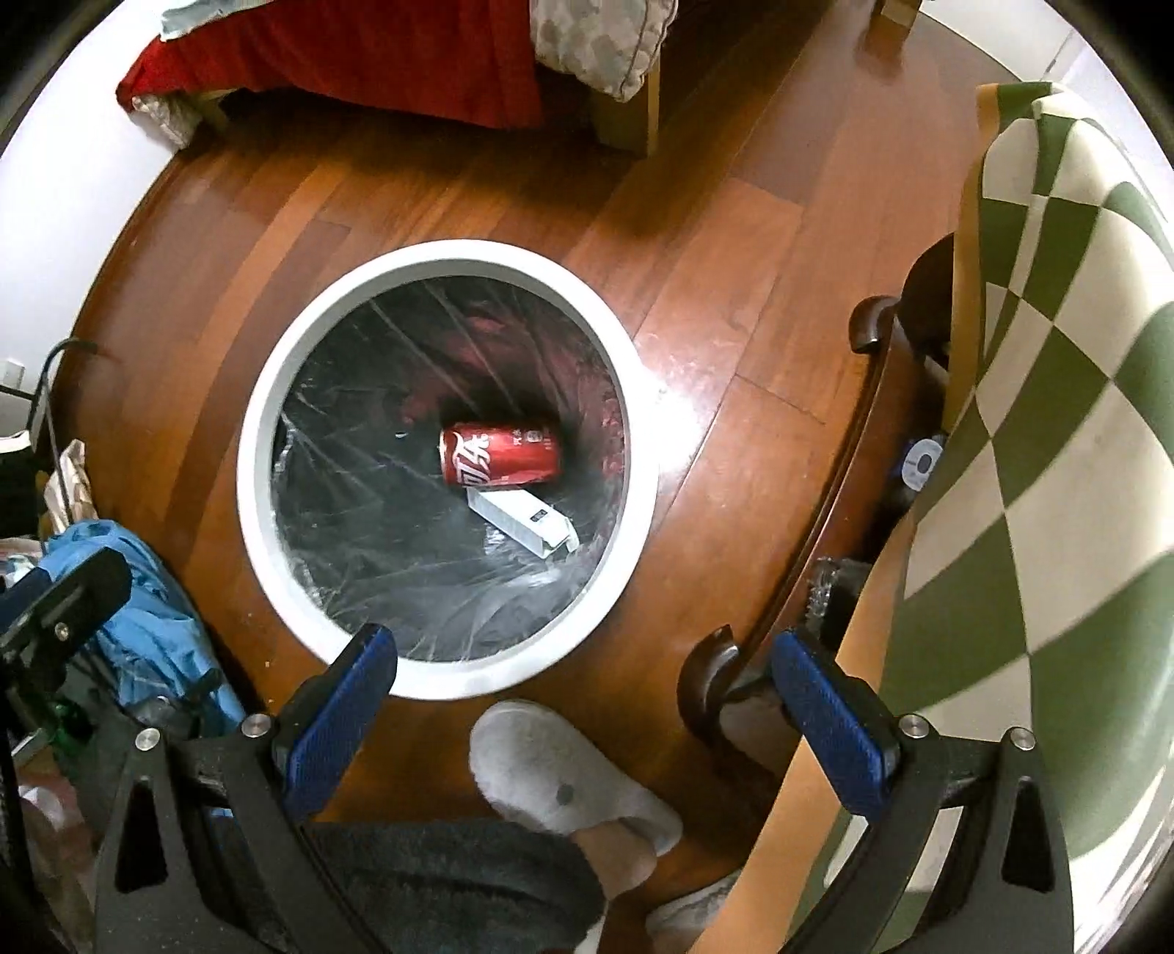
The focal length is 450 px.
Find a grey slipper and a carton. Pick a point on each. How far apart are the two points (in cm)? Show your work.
Grey slipper: at (566, 771), depth ≈ 37.9 cm
Carton: at (523, 519), depth ≈ 41.3 cm
Gap in the image plane ≈ 24.5 cm
Depth gap = 41.3 - 37.9 = 3.4 cm
Distance = sqrt(gap in the image plane^2 + depth gap^2) = sqrt(24.5^2 + 3.4^2) = 24.7 cm
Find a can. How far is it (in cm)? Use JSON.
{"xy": [501, 456], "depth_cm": 39.5}
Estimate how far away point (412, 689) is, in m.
0.203
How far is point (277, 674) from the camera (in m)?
0.489
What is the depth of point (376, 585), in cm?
28.6
